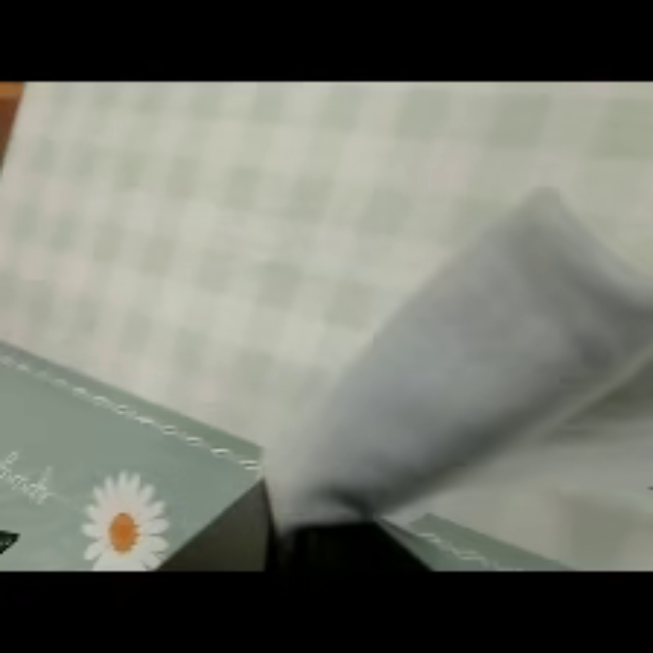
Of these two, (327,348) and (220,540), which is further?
(327,348)

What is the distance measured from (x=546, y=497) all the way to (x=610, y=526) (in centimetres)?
4.4

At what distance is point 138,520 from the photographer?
70.1cm

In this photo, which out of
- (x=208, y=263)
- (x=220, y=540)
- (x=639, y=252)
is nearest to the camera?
(x=220, y=540)

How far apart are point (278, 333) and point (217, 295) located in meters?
0.085

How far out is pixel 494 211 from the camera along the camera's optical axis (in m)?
0.512

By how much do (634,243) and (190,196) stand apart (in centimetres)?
41.5

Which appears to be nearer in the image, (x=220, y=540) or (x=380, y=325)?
(x=220, y=540)

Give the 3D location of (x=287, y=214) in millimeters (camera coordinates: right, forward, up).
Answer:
(3, 620, 138)

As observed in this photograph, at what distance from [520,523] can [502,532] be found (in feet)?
0.049

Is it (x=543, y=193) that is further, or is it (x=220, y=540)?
(x=543, y=193)

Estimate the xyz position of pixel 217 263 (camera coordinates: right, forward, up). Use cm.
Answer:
(-6.6, 66.4, 9.8)

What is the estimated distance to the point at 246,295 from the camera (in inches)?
25.28

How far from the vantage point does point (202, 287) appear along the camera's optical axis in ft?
2.208

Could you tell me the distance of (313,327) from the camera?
59.8cm

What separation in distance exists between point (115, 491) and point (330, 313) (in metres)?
0.319

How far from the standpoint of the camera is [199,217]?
67.9 cm

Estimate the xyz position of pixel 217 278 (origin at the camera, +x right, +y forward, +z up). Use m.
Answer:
(-0.066, 0.663, 0.084)

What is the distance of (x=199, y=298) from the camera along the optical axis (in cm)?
67.5

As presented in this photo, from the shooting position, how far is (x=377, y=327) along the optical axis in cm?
56.0

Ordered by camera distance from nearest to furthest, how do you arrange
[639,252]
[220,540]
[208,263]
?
[220,540]
[639,252]
[208,263]

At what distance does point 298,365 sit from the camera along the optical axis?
605 millimetres

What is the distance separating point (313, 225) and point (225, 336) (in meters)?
0.139
